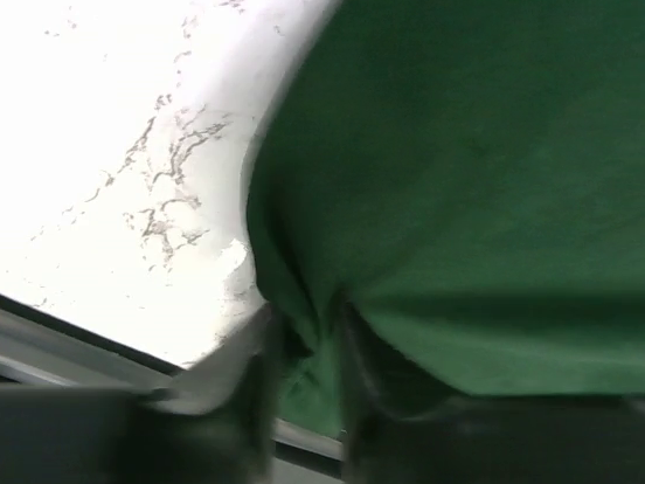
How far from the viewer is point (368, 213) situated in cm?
12.7

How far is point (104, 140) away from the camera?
11.2 centimetres

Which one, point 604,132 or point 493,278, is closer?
point 604,132

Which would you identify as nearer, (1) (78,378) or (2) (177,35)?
(2) (177,35)

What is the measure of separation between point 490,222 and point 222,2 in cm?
8.8

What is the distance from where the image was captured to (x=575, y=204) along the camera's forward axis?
0.411 feet

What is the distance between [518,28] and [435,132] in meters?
0.027

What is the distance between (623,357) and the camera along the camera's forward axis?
6.24 inches

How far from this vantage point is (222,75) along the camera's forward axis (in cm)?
10.3

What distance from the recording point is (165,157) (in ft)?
0.379

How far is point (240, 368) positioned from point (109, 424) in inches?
2.07

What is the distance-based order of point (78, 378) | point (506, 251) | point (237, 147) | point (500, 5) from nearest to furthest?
point (500, 5) → point (237, 147) → point (506, 251) → point (78, 378)

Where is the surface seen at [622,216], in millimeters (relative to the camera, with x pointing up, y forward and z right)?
(7, 128, 83)

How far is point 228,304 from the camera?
0.150 m

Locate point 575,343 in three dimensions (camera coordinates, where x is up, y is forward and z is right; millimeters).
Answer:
(-34, 154, 85)

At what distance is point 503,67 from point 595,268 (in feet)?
0.240

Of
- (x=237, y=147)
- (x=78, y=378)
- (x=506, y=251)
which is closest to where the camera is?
(x=237, y=147)

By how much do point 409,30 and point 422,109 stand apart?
18 mm

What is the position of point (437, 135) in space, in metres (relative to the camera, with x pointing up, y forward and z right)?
(0.026, 0.113, 0.028)

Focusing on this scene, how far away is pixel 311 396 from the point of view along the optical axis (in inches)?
6.98

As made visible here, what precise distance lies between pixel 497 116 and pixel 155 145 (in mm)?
83

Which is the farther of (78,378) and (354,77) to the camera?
(78,378)

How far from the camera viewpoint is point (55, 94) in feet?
0.342
